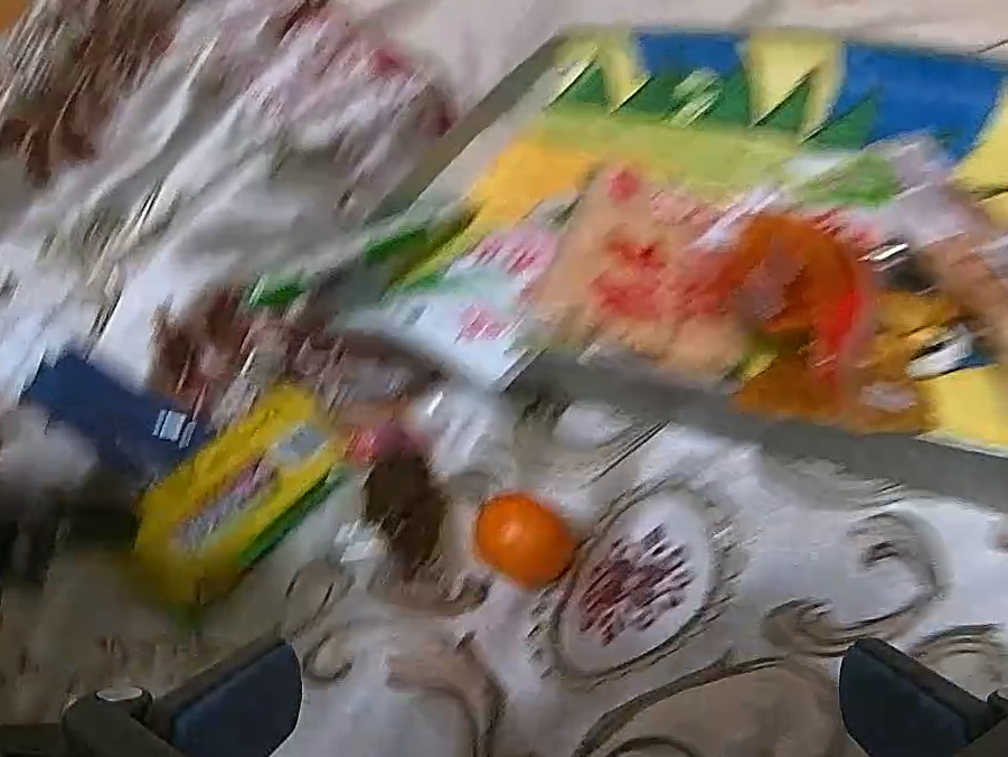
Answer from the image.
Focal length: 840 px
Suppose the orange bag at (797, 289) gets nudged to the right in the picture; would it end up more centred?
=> No.
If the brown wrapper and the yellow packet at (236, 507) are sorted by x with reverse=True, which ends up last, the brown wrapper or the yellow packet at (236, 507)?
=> The yellow packet.
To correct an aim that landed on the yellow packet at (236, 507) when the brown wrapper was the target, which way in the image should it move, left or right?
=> Right.
